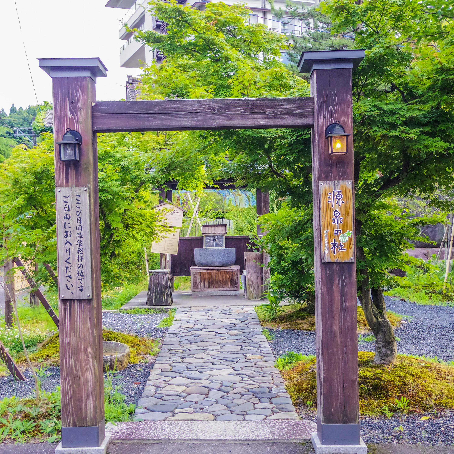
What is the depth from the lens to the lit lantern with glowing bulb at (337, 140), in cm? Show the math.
Edge pixels: (337, 121), (337, 154)
Actual size across the line of sight ≈ 22.2 cm
Apparent size = 154 - 121 = 33 px
Focal length ≈ 420 px
Distance = focal length * actual size / apparent size = 420 * 22.2 / 33 = 282.5 cm
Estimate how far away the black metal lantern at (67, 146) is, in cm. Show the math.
Edge pixels: (68, 128), (68, 161)
Actual size across the line of sight ≈ 22.4 cm
Apparent size = 161 - 128 = 33 px
Distance = focal length * actual size / apparent size = 420 * 22.4 / 33 = 285.1 cm
